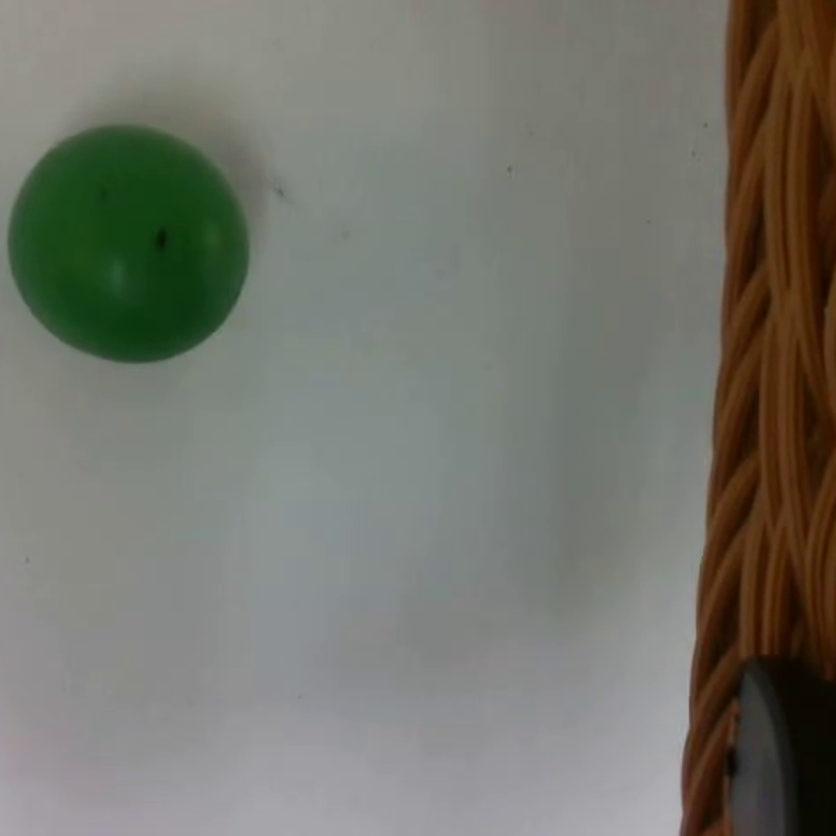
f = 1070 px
For the green ball at (130, 233), the width is 43 mm.
